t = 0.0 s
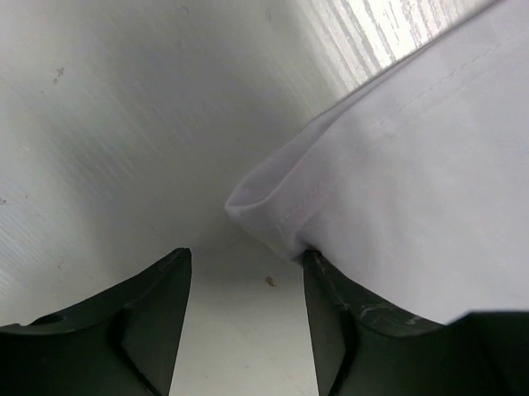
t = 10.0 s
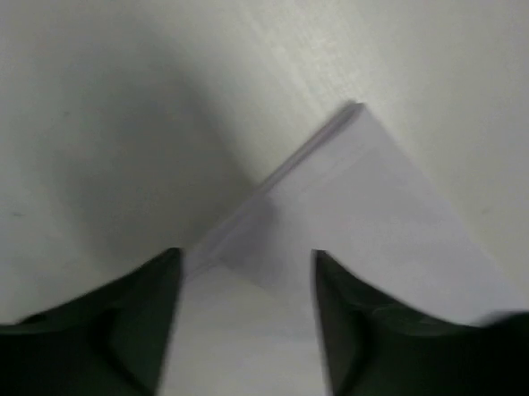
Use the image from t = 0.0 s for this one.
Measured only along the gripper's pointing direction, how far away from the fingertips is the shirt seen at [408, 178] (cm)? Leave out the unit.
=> 1.4
